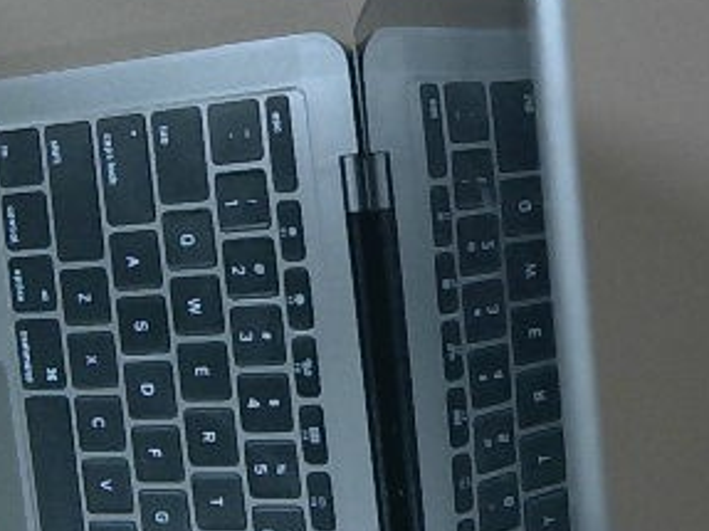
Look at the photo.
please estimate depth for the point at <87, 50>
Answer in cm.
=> 34.9
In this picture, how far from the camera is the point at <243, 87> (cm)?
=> 29.4
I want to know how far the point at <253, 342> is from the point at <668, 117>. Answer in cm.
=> 12.2
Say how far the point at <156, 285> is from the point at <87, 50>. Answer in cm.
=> 8.2
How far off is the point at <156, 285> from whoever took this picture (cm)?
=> 31.5
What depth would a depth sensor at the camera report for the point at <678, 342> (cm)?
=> 28.4
